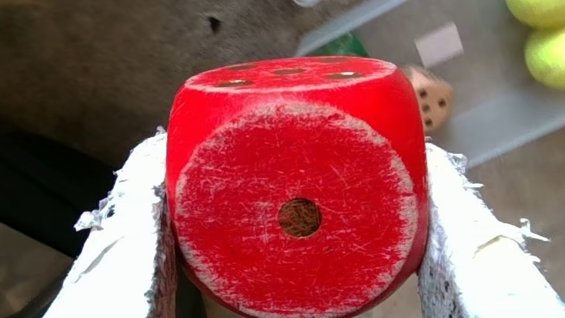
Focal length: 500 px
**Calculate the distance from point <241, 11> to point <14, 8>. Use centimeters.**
About 21.9 cm, straight-line.

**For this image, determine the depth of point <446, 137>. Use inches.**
20.6 in or so.

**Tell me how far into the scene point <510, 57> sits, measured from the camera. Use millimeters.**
Roughly 511 mm from the viewpoint.

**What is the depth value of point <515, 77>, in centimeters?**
It's roughly 52.2 cm from the lens.

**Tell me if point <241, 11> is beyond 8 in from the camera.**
yep

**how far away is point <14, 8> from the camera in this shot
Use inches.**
Approximately 18.4 in.

